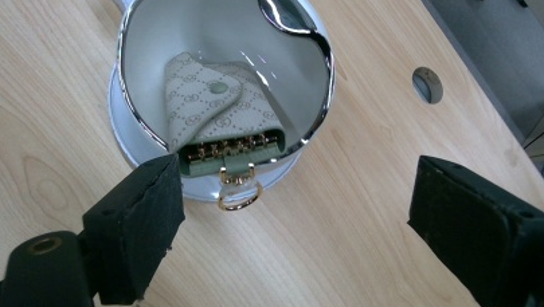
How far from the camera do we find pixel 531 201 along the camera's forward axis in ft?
1.229

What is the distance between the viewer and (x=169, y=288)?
21.4 centimetres

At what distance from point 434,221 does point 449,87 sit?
13.82 inches

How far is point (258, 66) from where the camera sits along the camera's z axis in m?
0.224

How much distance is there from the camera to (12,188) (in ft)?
0.640

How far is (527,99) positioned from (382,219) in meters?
1.576

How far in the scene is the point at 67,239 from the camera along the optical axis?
0.061 meters

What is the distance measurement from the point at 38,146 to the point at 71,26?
0.331 ft

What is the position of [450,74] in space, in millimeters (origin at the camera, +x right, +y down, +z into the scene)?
(232, -103, 376)

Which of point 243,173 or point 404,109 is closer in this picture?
point 243,173

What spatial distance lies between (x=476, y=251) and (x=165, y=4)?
0.209 metres

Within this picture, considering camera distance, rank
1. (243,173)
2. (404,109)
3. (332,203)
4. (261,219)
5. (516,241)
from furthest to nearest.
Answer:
(404,109)
(332,203)
(261,219)
(243,173)
(516,241)

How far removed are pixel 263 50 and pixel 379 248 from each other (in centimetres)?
21.2

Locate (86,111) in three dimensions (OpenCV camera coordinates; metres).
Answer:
(-0.141, -0.032, 0.221)

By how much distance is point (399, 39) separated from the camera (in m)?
0.357

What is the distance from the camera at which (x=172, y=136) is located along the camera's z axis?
0.149 metres

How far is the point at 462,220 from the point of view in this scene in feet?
0.244

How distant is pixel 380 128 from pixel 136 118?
24.7 cm

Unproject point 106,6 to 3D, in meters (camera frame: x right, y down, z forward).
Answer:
(-0.140, -0.125, 0.244)

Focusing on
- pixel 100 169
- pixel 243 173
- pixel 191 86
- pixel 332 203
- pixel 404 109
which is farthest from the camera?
pixel 404 109

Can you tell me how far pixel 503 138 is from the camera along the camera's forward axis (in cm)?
38.4

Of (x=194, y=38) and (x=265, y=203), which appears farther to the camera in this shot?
(x=265, y=203)

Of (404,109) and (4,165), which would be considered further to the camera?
(404,109)
